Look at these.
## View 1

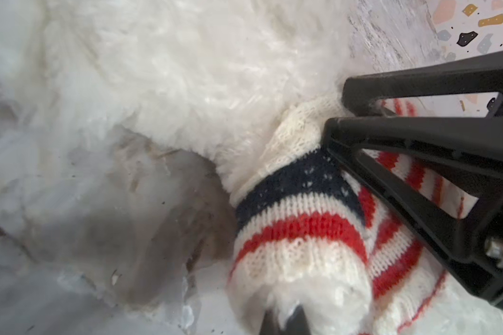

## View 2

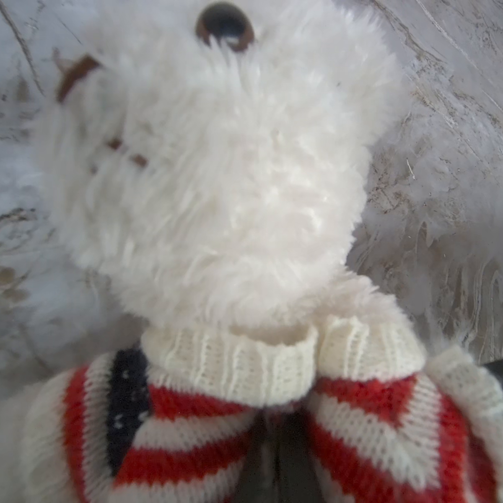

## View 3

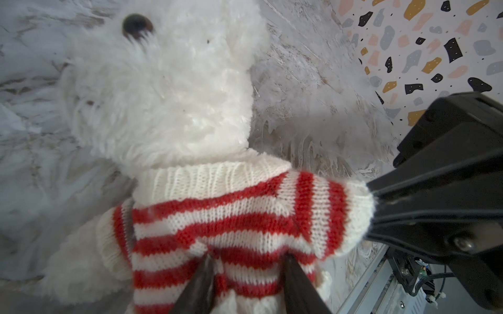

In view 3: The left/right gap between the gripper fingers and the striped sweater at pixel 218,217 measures 1.4 centimeters left.
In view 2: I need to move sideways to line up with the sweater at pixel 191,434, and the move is 2.2 centimeters left.
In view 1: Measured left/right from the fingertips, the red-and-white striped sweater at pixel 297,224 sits 0.5 centimeters right.
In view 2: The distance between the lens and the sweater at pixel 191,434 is 7.6 centimeters.
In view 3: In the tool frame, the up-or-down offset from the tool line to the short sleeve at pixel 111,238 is 0.5 centimeters up.
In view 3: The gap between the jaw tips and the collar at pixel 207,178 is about 4.9 centimeters.
